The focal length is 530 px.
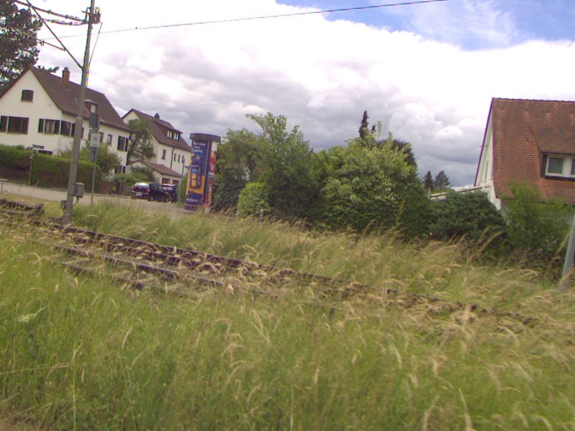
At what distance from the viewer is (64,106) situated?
45.6m

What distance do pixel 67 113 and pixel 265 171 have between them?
1013 inches

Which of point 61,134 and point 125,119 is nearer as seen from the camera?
point 61,134

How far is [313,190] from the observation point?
22.3 meters

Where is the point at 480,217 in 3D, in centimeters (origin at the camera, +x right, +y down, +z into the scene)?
(662, 4, 1972)

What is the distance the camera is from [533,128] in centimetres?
2975

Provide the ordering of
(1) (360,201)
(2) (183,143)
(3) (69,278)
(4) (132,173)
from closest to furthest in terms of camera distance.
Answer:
(3) (69,278)
(1) (360,201)
(4) (132,173)
(2) (183,143)

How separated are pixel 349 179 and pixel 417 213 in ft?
10.1

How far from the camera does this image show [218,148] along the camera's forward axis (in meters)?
29.5

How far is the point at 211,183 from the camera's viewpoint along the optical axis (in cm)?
2709

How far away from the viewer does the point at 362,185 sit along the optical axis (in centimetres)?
2146

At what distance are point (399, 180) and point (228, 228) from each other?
287 inches

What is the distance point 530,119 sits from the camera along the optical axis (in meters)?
30.2

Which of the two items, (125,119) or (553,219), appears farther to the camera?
(125,119)

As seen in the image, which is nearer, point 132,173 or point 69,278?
point 69,278

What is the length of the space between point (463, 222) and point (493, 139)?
47.3 ft

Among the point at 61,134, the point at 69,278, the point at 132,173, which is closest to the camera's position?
the point at 69,278

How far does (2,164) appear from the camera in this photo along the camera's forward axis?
122 feet

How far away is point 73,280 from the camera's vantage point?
826cm

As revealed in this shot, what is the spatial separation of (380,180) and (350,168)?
4.20 feet

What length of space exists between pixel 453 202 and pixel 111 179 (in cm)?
4138

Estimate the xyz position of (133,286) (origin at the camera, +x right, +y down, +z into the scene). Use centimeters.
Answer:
(-247, 110, 831)

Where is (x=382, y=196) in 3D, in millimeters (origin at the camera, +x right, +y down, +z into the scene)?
(3535, -702, 20913)
